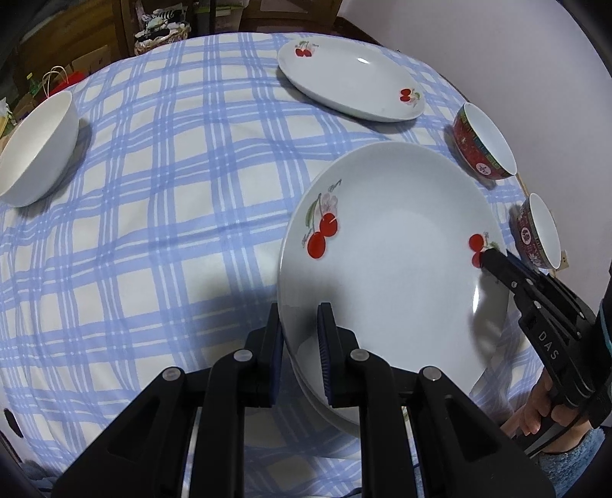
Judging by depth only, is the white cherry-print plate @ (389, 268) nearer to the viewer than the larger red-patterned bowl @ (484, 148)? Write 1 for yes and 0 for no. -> 1
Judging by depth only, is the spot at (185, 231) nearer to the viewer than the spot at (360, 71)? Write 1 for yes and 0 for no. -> 1
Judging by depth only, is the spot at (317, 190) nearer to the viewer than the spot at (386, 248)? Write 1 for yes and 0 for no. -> 1
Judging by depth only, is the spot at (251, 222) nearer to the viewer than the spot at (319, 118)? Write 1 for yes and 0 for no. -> 1
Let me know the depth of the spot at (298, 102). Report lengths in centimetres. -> around 20 cm
